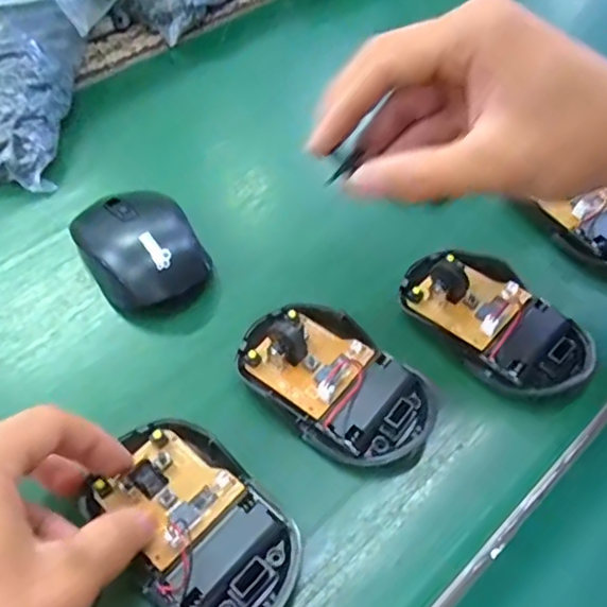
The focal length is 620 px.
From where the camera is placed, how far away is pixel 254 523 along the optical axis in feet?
0.790

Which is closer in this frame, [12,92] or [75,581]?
[75,581]

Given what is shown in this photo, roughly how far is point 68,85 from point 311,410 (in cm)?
30.0

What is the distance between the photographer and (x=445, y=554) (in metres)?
0.253

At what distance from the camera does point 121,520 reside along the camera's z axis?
22.2 cm

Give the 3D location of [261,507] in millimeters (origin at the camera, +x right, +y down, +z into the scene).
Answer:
(-17, 81, 245)

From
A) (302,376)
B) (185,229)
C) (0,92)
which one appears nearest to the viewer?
(302,376)

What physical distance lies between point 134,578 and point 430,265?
20.6cm

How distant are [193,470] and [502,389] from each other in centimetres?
14.5

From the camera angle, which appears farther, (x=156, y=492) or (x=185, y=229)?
(x=185, y=229)

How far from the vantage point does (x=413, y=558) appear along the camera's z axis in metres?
0.247

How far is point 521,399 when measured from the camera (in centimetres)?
28.3

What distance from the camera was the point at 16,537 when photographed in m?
0.178

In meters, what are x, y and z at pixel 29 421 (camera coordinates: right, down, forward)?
(-0.096, 0.041, 0.216)

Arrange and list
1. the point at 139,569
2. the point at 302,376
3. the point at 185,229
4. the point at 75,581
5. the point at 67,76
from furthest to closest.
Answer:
1. the point at 67,76
2. the point at 185,229
3. the point at 302,376
4. the point at 139,569
5. the point at 75,581

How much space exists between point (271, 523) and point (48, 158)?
0.275 metres

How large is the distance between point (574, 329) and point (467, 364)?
55 mm

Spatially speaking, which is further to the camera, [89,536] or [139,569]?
[139,569]

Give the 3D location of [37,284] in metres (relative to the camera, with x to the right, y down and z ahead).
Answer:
(-0.145, -0.010, 0.337)

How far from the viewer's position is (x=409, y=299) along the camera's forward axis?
1.029 ft

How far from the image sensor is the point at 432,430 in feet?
0.895

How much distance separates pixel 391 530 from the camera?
25.2 cm
